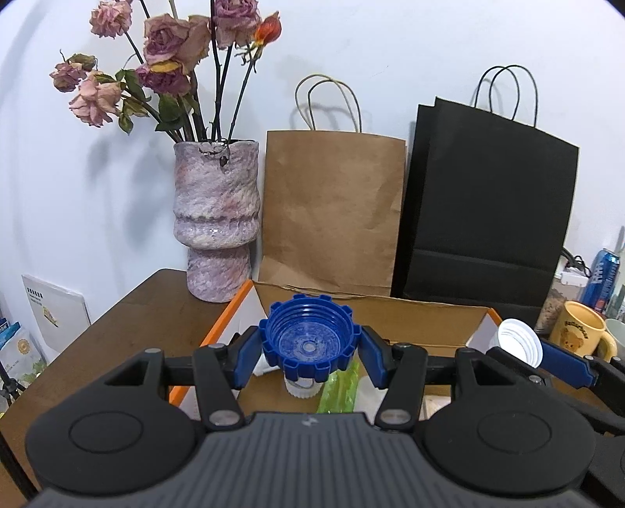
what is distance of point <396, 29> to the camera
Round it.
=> Approx. 34 cm
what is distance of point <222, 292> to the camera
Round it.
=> Approx. 43 cm
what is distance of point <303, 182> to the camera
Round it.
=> Approx. 41 cm
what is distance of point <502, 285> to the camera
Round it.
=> Approx. 36 cm
